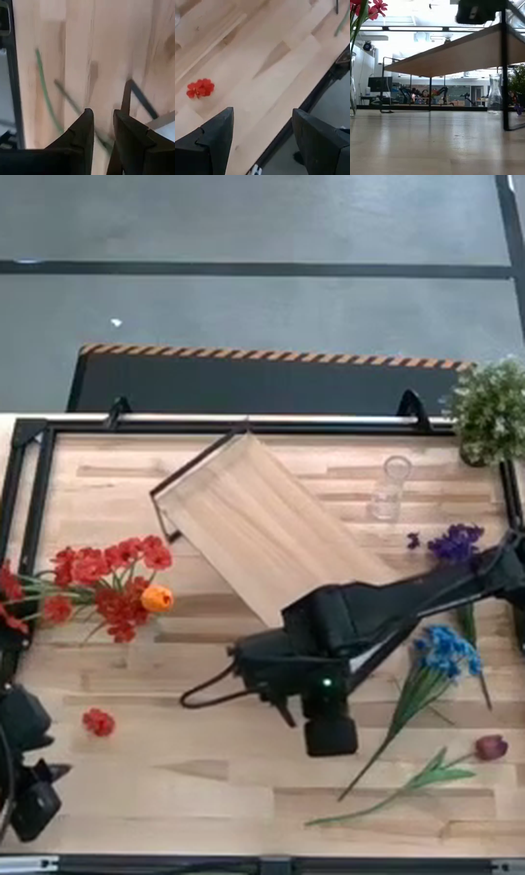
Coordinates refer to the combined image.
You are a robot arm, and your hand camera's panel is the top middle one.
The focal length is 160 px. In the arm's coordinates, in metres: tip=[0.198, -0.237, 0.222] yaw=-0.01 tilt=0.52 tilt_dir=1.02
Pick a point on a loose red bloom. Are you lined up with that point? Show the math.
Loose red bloom: at (199, 88)
Going straight down, the gripper lands at: (225, 108)
Offset right in the picture ≈ -0.051 m
Offset up in the picture ≈ 0.038 m
Picture right, in the arm's axes = (cos(yaw), sin(yaw)) = (cos(-0.01), sin(-0.01)) = (1.000, -0.010)
Picture up, in the arm's axes = (-sin(yaw), cos(yaw)) = (0.010, 1.000)
Move = offset right · picture right + offset up · picture up = -0.051 · (1.000, -0.010) + 0.038 · (0.010, 1.000) = (-0.051, 0.039) m
Goal = tip + move = (0.198, -0.237) + (-0.051, 0.039) = (0.147, -0.198) m
Distance to move = √((-0.051)² + 0.039²) = 0.064 m
Lined up (within 0.02 m)? 0.064 ≥ 0.02, so no
